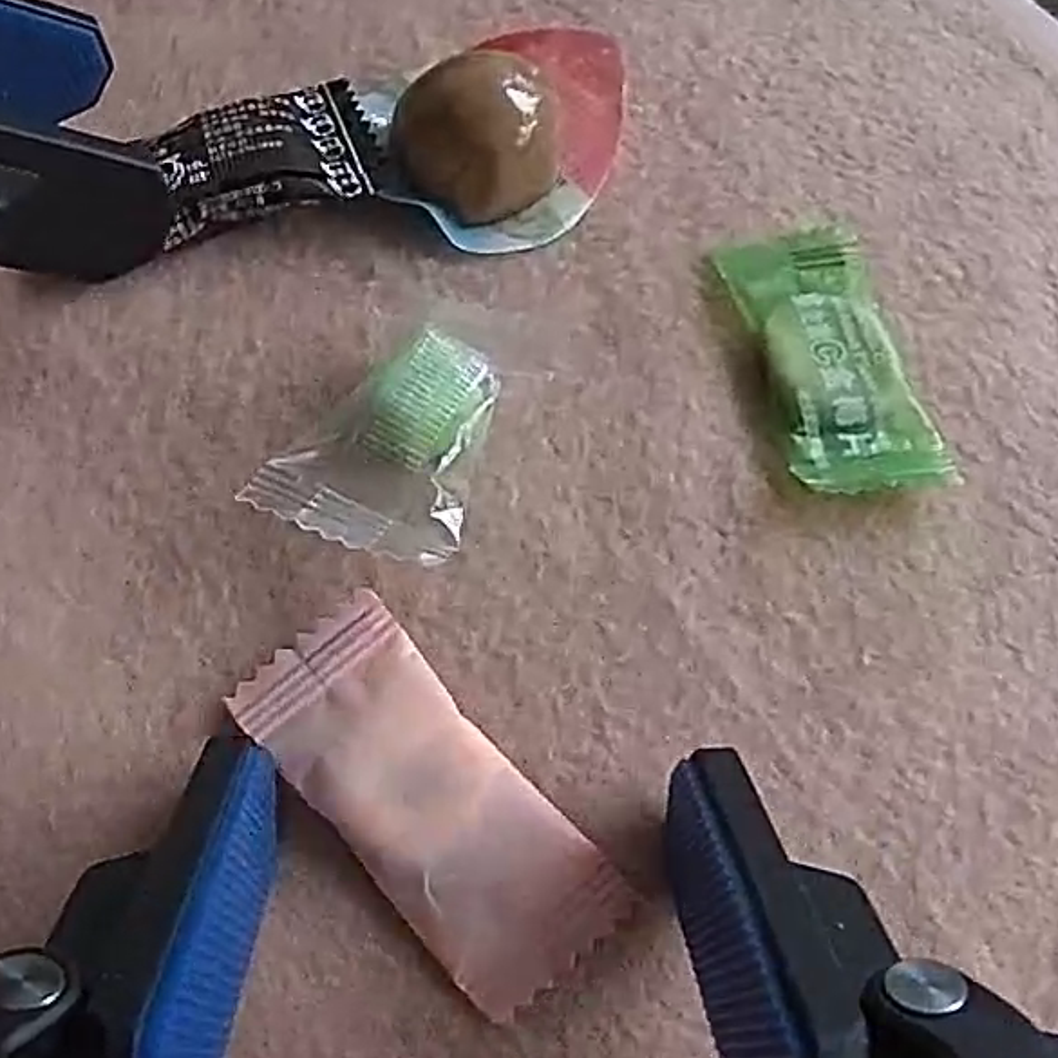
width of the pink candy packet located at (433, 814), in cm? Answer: 2.1 cm
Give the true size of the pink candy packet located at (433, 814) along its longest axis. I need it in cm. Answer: 5.0 cm
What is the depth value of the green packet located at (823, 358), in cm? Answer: 15.5 cm
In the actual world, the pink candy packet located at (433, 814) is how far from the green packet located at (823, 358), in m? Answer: 0.085 m
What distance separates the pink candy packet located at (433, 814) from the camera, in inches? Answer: 4.8 in
